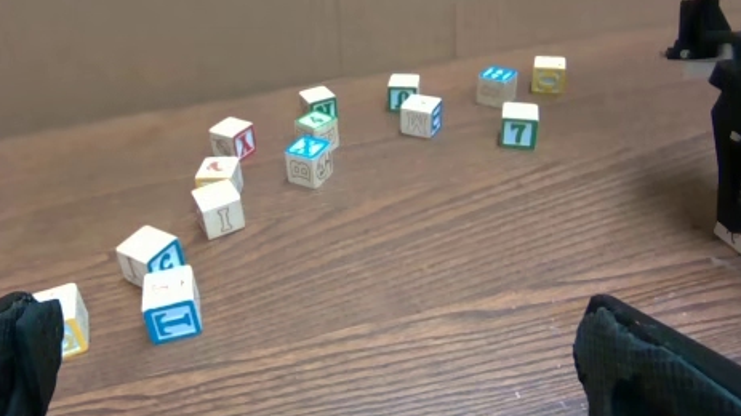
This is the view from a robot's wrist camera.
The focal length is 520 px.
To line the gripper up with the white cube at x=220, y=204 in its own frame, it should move 5.7 centimeters to the left and 13.9 centimeters down.
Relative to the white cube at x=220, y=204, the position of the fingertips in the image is lower.
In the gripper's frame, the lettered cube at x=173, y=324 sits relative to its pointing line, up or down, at 16.0 centimeters down.
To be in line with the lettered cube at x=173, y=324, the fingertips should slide 7.3 centimeters to the left.
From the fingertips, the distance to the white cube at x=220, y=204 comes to 29.4 centimeters.
